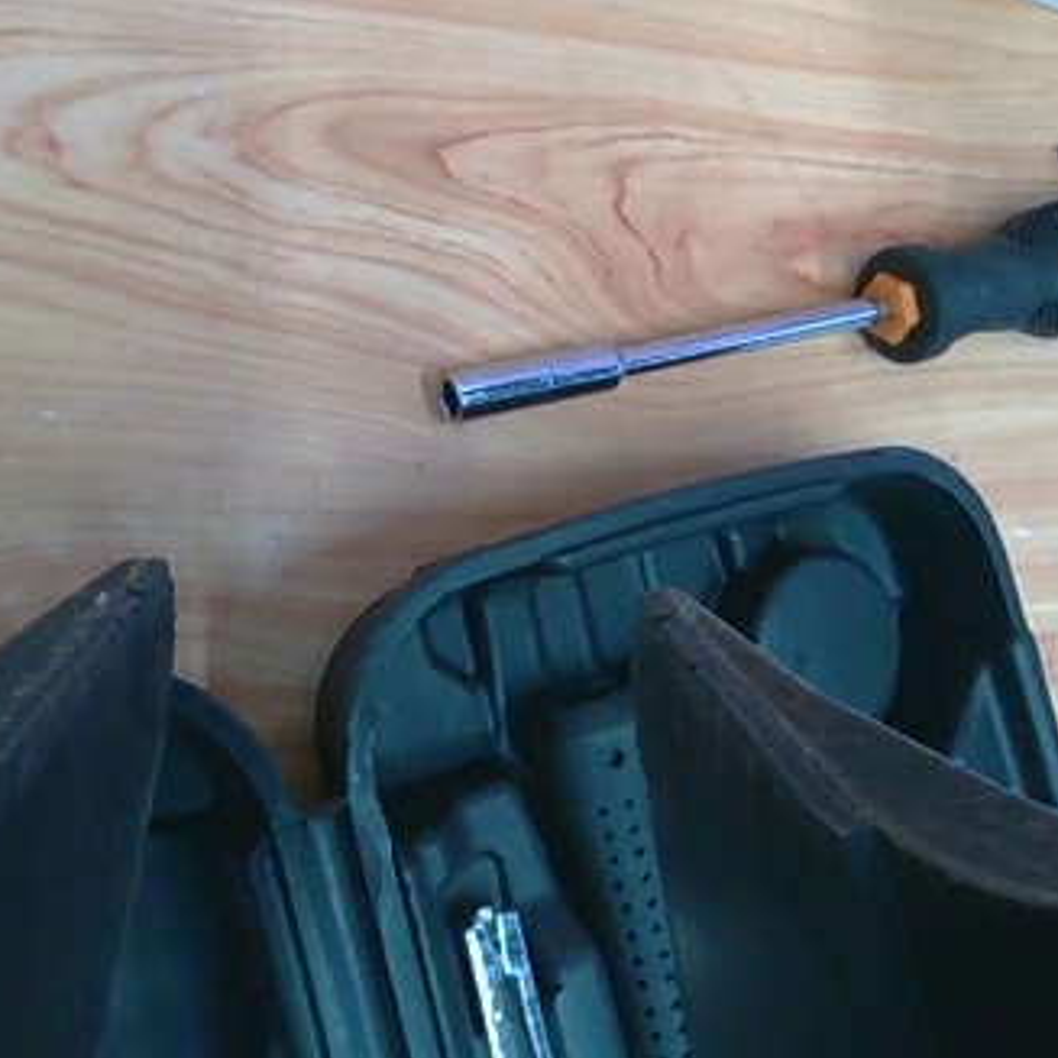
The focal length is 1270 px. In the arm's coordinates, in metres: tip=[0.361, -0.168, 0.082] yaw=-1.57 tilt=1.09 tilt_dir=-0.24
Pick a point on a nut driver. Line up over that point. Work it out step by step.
Nut driver: at (871, 308)
Going straight down, the gripper lands at: (233, 618)
Offset right in the picture: about 0.129 m
Offset up in the picture: about 0.068 m
Picture right, in the arm's axes = (cos(yaw), sin(yaw)) = (cos(-1.57), sin(-1.57)) = (0.001, -1.000)
Picture up, in the arm's axes = (-sin(yaw), cos(yaw)) = (1.000, 0.001)
Move = offset right * picture right + offset up * picture up = 0.129 * (0.001, -1.000) + 0.068 * (1.000, 0.001) = (0.068, -0.129) m
Target = tip + move = (0.361, -0.168) + (0.068, -0.129) = (0.429, -0.297) m
Distance to move = sqrt(0.068^2 + (-0.129)^2) = 0.146 m
Lined up before moving (within 0.02 m)? 0.146 >= 0.02, so no
